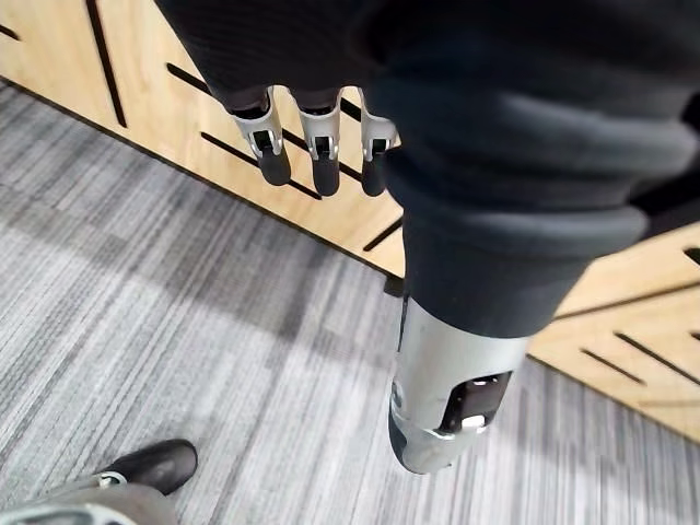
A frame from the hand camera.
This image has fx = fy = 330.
Q1. distance from camera to the surface at (319, 143)?
A1. 0.167 m.

Q2. How far would I have to move to get from the surface at (106, 371) to the surface at (427, 175) in a straight line?
A2. 0.662 m.

Q3. Which of the surface at (408, 434) or the surface at (172, 283) is the shorter distance from the camera?
A3. The surface at (408, 434).

Q4. Could you work out the distance between the surface at (96, 430) and the surface at (172, 283)?
A4. 0.255 m.

Q5. For this image, determine the depth of the surface at (89, 277).
A5. 0.569 m.

